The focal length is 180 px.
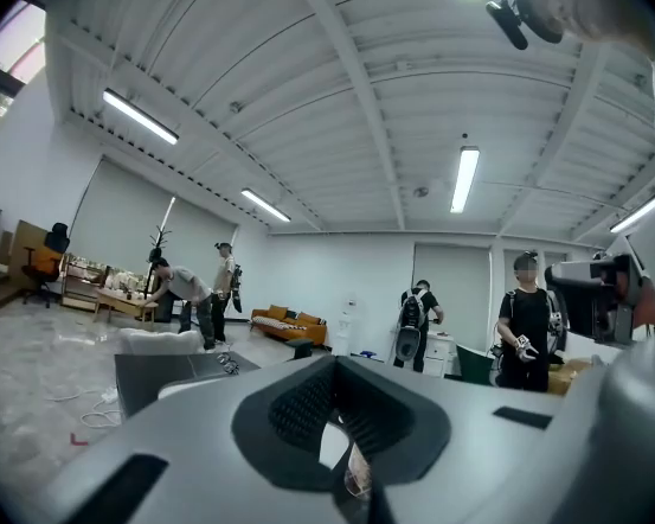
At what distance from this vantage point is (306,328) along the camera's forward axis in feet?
10.600

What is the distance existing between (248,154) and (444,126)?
2.567 m

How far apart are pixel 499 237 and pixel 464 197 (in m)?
1.935

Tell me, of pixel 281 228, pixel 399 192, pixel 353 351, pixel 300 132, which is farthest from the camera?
pixel 281 228

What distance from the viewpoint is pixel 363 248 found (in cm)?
389.4

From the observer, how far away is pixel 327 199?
3323 mm

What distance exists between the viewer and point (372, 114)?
134.5cm

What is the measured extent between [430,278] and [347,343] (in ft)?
6.783

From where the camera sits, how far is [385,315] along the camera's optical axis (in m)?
3.287

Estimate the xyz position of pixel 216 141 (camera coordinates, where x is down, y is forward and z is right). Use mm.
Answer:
(-1618, 1944, -1489)

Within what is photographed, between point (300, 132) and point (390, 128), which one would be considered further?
point (300, 132)

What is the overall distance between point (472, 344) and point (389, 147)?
11.696ft

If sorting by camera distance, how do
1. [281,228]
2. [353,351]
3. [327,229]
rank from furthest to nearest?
[281,228], [327,229], [353,351]

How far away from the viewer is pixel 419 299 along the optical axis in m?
2.271

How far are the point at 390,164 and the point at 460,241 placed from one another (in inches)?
93.30

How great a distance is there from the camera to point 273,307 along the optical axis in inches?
168.69

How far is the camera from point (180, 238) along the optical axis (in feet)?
10.990

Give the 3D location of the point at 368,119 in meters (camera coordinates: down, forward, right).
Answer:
(-1.336, 1.401, 0.372)

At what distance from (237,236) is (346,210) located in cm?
289.9

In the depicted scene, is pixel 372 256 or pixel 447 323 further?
pixel 372 256

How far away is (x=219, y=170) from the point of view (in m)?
2.805

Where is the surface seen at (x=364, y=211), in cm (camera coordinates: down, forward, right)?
(-102.0, 349.6, 73.3)

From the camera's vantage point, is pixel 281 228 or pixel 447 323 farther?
pixel 281 228
